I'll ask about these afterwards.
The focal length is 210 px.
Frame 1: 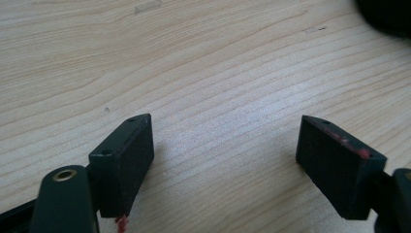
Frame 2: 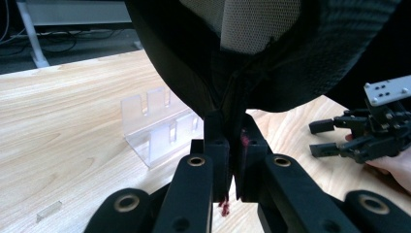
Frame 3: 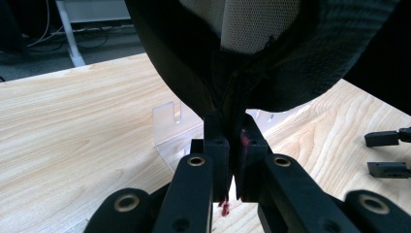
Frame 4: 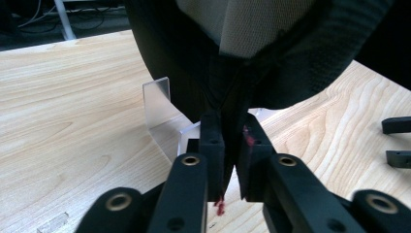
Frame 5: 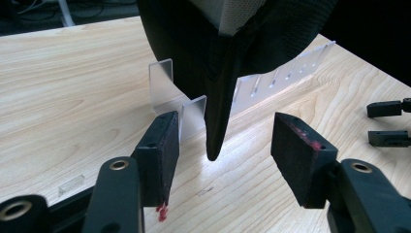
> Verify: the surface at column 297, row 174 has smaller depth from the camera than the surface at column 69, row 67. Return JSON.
{"estimate": true}
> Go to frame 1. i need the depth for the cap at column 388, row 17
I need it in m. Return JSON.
{"estimate_m": 0.148}
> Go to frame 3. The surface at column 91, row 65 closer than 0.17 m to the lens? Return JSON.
{"estimate": false}
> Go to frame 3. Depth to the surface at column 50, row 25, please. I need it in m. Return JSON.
{"estimate_m": 1.499}
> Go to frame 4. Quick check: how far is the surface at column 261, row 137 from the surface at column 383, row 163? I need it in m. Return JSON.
{"estimate_m": 0.281}
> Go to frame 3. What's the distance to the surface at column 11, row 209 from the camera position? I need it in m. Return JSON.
{"estimate_m": 0.202}
